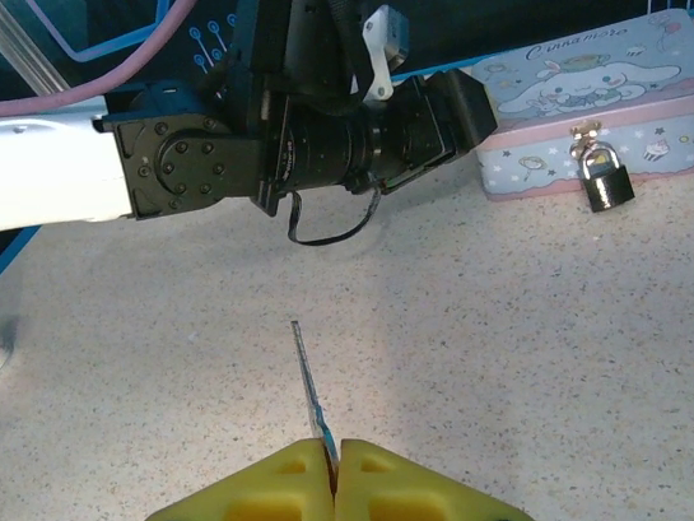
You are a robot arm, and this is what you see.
1. How far does the padlock seen at (606, 176) sit from the spot at (502, 119) in centimetres?
Somewhere around 9.5 cm.
2. What's the z-distance of the spot at (94, 129) from the camera in centimetres?
The spot at (94, 129) sits about 24.6 cm away.
3. Who's closer to the camera, the pale blue cartoon tin seen at (594, 80) or the spot at (647, 512)?
Looks like the spot at (647, 512).
4. is the spot at (124, 493) closer than 90 cm to the camera
yes
5. How far away does the padlock seen at (606, 176) sit from the point where this was shot in centimetres?
About 40.8 cm.
6. Does the spot at (408, 395) lie farther from the camera than the spot at (502, 119)?
no
